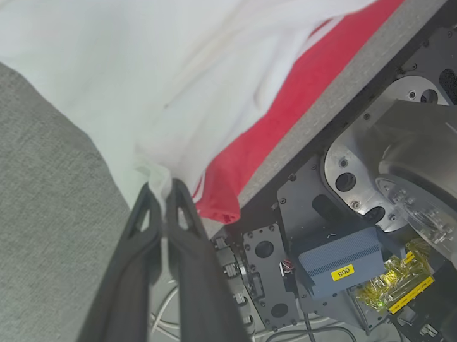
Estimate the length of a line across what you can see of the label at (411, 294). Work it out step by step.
Physical size ≈ 8.1 cm
Edge pixels: (391, 311), (432, 278)
Size in the image = sqrt((432 - 391)^2 + (311 - 278)^2) = 53 px
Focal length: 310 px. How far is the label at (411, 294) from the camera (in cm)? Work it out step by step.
Distance = focal length * physical size / size in the image = 310 * 8.1 / 53 = 47.4 cm
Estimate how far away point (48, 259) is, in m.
0.158
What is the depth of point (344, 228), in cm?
42.9
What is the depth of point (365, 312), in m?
0.485
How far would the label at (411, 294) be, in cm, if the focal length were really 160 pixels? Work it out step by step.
Distance = focal length * physical size / size in the image = 160 * 8.1 / 53 = 24.5 cm
